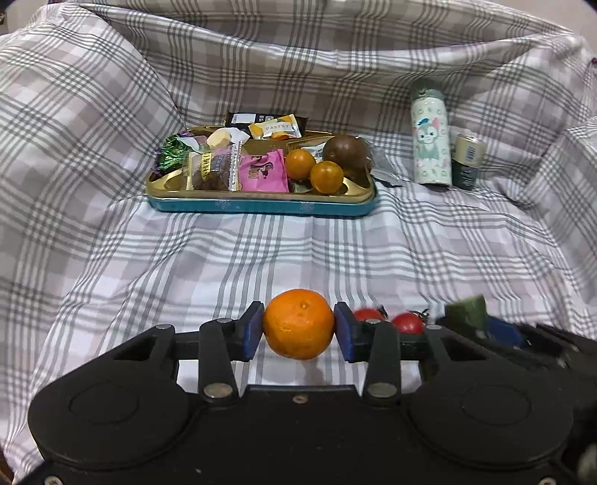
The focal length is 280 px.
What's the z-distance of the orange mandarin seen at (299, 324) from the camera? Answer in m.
0.13 m.
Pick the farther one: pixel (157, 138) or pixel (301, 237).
Pixel (157, 138).
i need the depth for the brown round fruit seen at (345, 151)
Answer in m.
0.34 m.
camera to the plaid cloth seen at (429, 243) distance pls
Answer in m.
0.31 m.
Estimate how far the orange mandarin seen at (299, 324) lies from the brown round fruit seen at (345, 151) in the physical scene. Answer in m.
0.27 m.
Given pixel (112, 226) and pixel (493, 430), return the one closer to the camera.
Pixel (493, 430).
